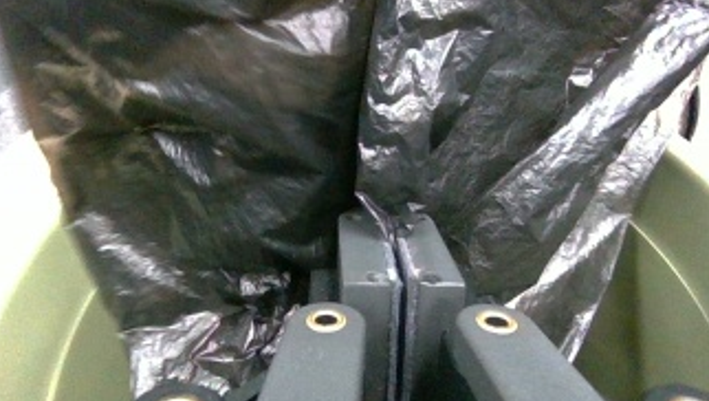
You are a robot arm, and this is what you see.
1. Tell me how far into the scene the spot at (131, 168) sits, measured from the camera. Use mm. No need to be exact. Don't use digits.
one hundred seven millimetres
2. Tell me the distance from the viewpoint to the spot at (157, 217). Use mm. No need to be exact. Don't use digits.
one hundred fifteen millimetres
3. What's the camera's distance to the spot at (377, 263), in mm? No need to be exact. Don't use digits.
eighty-four millimetres
4. I need the depth offset of the spot at (234, 362) relative to the spot at (289, 47), please. Use mm. No need to be exact. Don't use digits.
thirty-two millimetres
5. Estimate the camera's range to the spot at (247, 89). Use mm. No need to be exact. Don't use digits.
one hundred one millimetres
6. quick q: the spot at (302, 157) under 140 millimetres from the cam?
yes
7. Measure the spot at (157, 217) to the spot at (247, 89), straight line. Use mm. No need to be exact. Don't use digits.
forty millimetres
